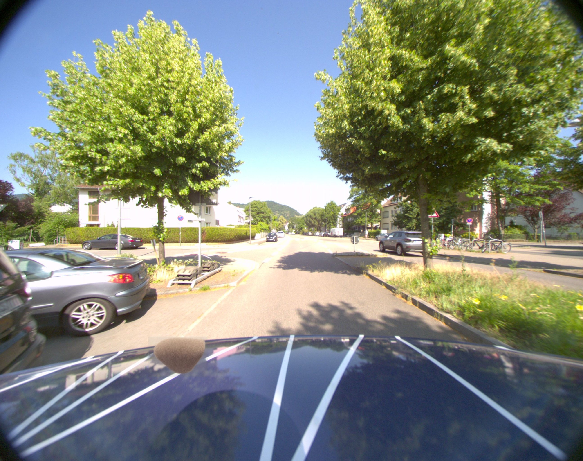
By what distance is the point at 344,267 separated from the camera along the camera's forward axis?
30.7 ft

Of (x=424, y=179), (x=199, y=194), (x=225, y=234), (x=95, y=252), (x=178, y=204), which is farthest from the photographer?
(x=225, y=234)

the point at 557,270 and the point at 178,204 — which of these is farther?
the point at 557,270

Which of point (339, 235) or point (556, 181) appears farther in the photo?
point (339, 235)

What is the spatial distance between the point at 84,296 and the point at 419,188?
7.50 m

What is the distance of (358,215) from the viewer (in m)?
52.4

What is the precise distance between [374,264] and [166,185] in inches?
368

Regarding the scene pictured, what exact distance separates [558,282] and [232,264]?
42.1 feet

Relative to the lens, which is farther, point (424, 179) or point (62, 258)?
point (424, 179)

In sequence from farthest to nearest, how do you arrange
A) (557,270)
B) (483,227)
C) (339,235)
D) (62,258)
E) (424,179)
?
(339,235)
(483,227)
(557,270)
(424,179)
(62,258)

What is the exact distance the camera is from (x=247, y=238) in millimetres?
32131

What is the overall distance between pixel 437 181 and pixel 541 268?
8733 mm

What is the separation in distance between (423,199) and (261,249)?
14743 millimetres

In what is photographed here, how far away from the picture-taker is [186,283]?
18.0 feet

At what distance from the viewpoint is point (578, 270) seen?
28.8ft

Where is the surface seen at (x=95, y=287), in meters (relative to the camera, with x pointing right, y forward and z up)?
(-3.04, 3.16, -0.84)

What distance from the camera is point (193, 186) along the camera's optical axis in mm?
6062

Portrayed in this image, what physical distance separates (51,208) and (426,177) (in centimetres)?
5041

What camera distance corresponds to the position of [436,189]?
5519 millimetres

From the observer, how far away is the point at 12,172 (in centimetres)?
3349

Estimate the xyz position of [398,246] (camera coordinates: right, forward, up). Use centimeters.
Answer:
(650, 1263, -83)

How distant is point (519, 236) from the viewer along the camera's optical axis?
2778 cm

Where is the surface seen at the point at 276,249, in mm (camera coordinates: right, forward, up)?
(-1434, 17855, -1479)
